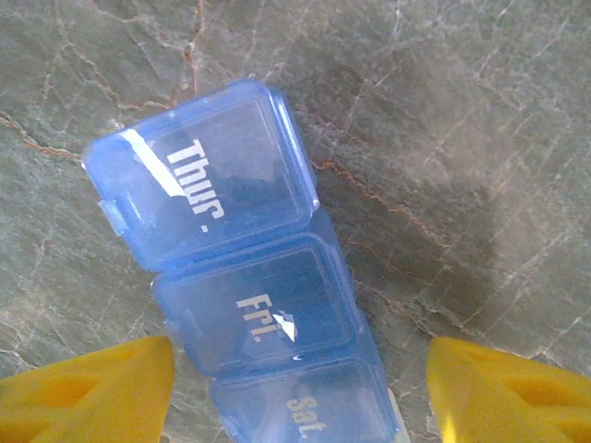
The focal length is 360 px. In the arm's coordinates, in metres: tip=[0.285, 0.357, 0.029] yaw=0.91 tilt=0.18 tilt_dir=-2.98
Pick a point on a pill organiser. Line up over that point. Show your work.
Pill organiser: pixel (249, 277)
Spot straight below the gripper: (300, 354)
Error right in the picture ≈ -0.011 m
Error up in the picture ≈ 0.024 m
Picture right, in the arm's axes = (cos(yaw), sin(yaw)) = (cos(0.91), sin(0.91)) = (0.614, 0.790)
Picture up, in the arm's axes = (-sin(yaw), cos(yaw)) = (-0.790, 0.614)
Move = error right × picture right + error up × picture up = -0.011 × (0.614, 0.790) + 0.024 × (-0.790, 0.614) = (-0.026, 0.006) m
Goal = tip + move = (0.285, 0.357) + (-0.026, 0.006) = (0.259, 0.363) m
Length of the move = √((-0.026)² + 0.006²) = 0.027 m
Lined up before moving (within 0.02 m)? 0.027 ≥ 0.02, so no
